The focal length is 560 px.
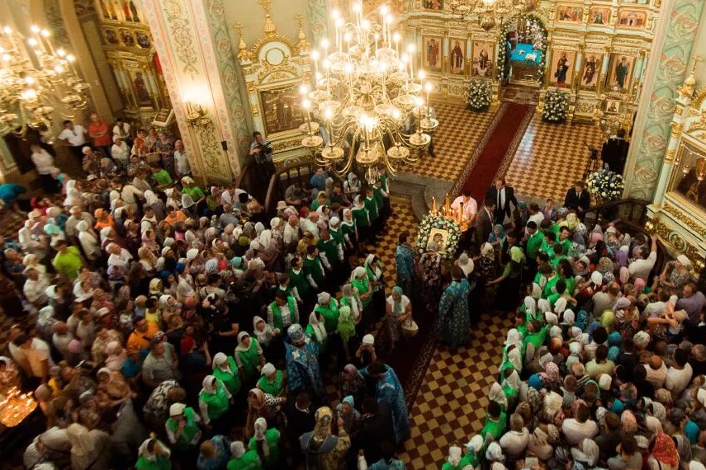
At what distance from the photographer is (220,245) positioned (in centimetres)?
882

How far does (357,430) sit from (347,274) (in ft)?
10.7

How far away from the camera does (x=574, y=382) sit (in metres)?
6.12

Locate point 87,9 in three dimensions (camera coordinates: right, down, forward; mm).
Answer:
(-6336, -5489, 13621)

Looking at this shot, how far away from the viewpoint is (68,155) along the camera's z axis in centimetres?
1341

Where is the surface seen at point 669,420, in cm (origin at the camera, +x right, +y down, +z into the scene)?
(330, 190, 573)

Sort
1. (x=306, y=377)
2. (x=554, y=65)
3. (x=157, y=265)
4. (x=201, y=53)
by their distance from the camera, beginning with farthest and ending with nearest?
(x=554, y=65) > (x=201, y=53) > (x=157, y=265) > (x=306, y=377)

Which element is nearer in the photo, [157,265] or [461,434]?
[461,434]

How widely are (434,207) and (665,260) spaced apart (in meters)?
3.85

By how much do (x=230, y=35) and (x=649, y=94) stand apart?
758cm

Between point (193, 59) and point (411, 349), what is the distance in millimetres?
6637

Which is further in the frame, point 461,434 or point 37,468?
point 461,434

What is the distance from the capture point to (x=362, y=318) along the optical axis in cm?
836

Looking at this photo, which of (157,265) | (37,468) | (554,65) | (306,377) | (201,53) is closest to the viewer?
(37,468)

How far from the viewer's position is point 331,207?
32.2 ft

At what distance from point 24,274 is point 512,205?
805cm

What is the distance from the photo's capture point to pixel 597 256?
27.0 ft

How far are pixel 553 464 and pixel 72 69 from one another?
42.5 feet

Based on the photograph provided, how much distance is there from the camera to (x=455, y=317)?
8.05 metres

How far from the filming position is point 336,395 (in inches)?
313

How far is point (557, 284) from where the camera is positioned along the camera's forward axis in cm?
737

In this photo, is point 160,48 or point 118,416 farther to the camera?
point 160,48

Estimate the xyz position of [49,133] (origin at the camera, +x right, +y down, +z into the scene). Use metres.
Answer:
(-6.65, -2.32, 12.95)
